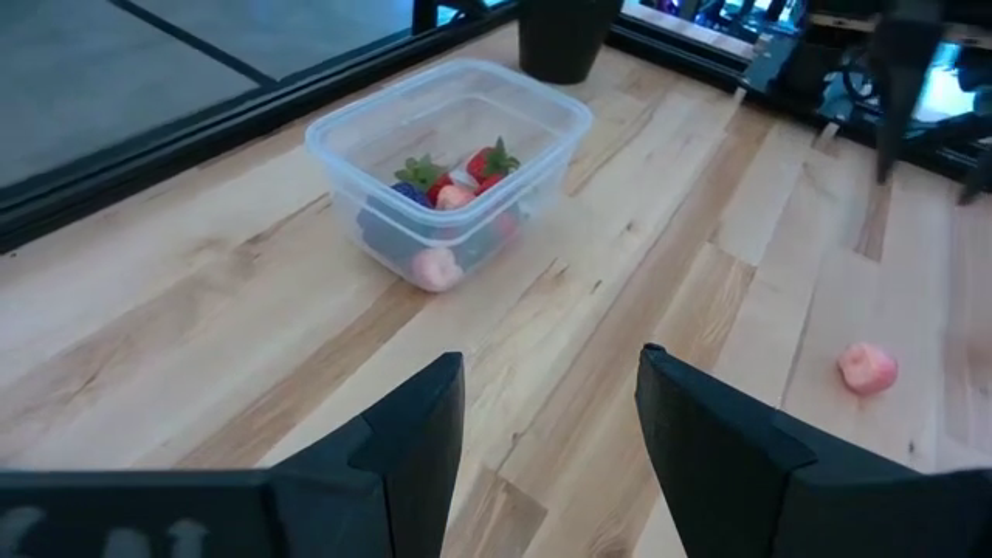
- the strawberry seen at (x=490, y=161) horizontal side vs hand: left
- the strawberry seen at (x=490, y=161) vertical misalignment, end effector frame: 1.1 centimeters up
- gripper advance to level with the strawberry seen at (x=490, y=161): 30.9 centimeters
